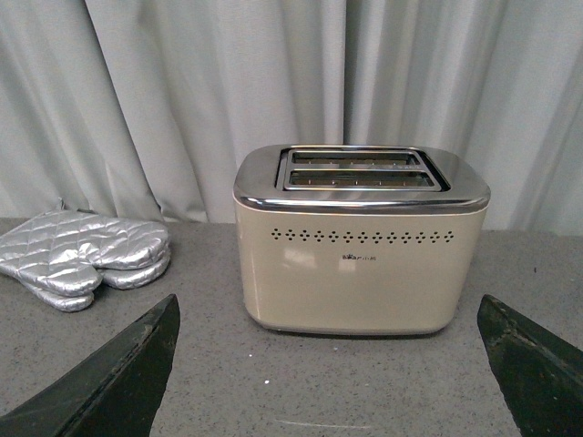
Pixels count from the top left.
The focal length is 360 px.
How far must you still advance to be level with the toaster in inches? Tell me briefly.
Something like 8.3 inches.
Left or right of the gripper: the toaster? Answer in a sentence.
The answer is right.
